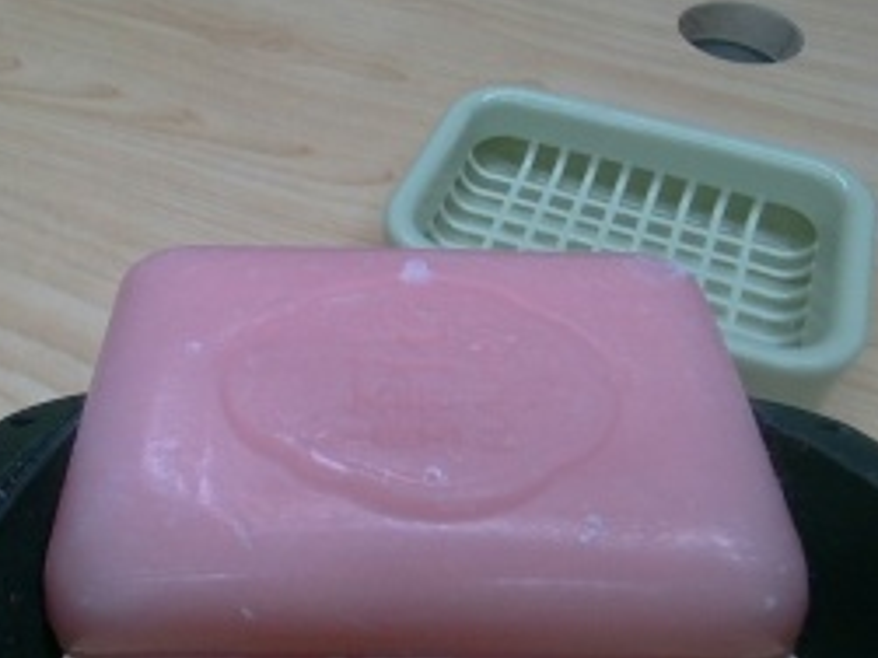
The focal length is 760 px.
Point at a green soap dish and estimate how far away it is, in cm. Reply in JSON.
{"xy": [641, 218], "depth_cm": 23.1}
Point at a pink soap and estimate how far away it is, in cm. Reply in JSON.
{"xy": [421, 470], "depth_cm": 7.4}
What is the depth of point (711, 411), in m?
0.079
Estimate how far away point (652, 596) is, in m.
0.069
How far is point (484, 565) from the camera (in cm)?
6.9
